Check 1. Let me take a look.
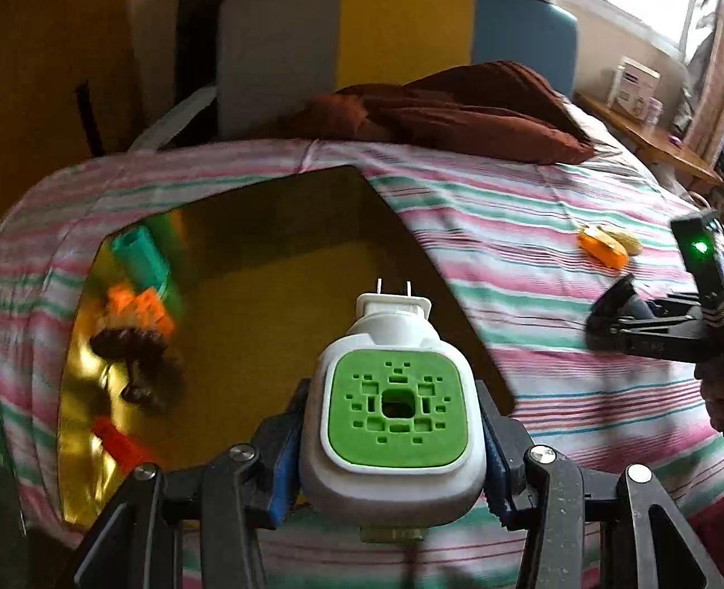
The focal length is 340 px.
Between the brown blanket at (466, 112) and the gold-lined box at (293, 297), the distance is 40.0cm.
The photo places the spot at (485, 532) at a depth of 15.8cm.
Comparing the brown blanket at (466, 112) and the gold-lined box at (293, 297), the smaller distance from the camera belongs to the gold-lined box.
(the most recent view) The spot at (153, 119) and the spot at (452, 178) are 138.3cm apart.
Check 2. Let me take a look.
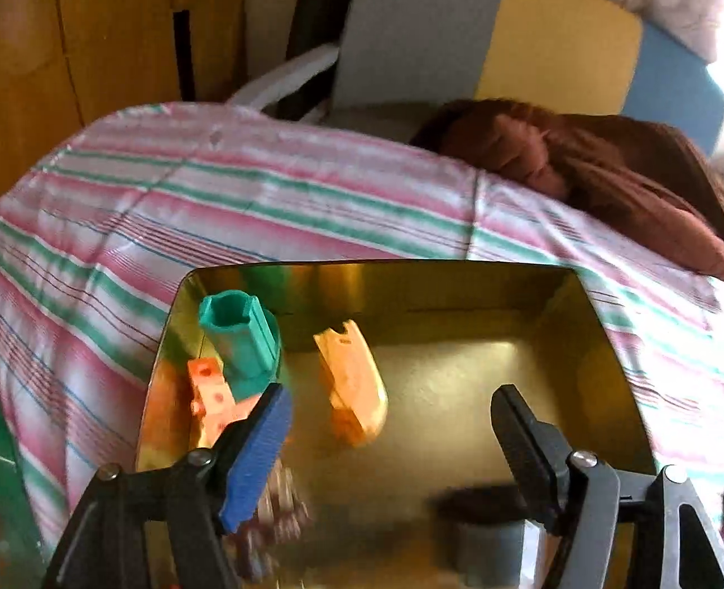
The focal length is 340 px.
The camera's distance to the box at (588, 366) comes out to 19.9cm.
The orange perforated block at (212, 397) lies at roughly 17.9cm from the camera.
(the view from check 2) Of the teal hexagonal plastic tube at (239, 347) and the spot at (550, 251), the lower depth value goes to the teal hexagonal plastic tube at (239, 347).
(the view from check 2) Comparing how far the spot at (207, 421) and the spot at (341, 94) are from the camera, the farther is the spot at (341, 94).
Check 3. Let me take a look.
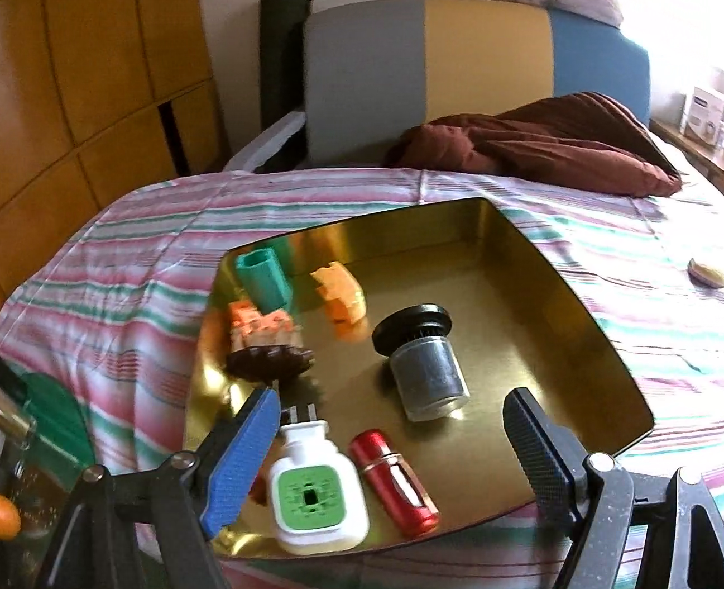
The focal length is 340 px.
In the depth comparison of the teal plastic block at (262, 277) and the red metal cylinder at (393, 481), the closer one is the red metal cylinder.
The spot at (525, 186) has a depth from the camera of 45.3cm.
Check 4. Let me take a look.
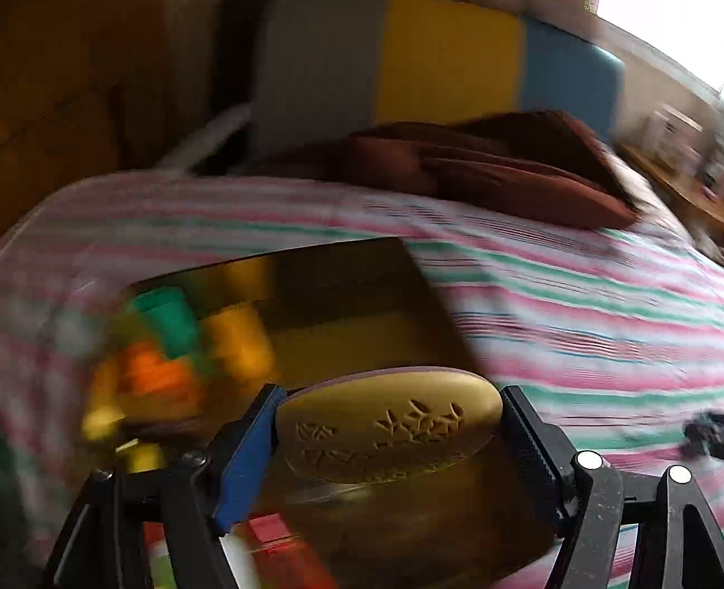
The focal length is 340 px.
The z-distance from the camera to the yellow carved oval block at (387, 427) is 8.9cm.
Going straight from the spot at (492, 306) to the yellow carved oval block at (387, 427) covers 26.5cm.
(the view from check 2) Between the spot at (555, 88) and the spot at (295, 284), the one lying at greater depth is the spot at (555, 88).
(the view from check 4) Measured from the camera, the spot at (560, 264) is 39.2cm away.
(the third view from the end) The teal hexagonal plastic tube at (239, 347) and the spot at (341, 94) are 86.8cm apart.
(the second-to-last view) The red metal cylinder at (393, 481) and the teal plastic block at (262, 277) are 20.1cm apart.
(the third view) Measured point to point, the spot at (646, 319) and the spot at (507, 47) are 88.4cm apart.
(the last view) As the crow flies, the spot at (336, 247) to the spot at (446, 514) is 23.2cm.
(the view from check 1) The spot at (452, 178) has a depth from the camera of 41.9cm.
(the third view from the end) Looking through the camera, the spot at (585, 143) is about 43.3cm away.
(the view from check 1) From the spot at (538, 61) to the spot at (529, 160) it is 64.2cm.
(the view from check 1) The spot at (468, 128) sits 45.4cm from the camera.
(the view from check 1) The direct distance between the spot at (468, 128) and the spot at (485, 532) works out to 49.9cm.
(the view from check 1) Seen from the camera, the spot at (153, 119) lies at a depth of 113.1cm.
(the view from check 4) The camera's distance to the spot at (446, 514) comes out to 19.1cm.
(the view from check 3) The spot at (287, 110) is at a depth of 104.6cm.
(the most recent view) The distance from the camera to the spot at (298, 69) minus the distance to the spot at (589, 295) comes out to 45.8cm.
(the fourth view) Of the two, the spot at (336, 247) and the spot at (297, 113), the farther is the spot at (297, 113).
